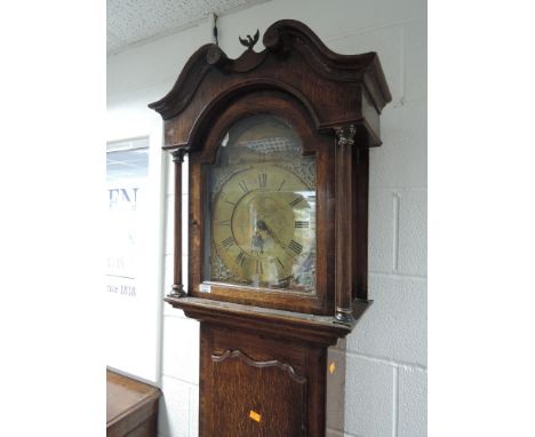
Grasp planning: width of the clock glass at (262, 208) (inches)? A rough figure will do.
11in
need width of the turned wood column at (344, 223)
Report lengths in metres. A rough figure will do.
0.04m
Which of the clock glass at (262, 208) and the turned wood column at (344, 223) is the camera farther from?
The clock glass
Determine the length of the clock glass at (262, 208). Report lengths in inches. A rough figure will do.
18in
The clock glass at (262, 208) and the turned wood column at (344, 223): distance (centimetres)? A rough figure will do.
23cm
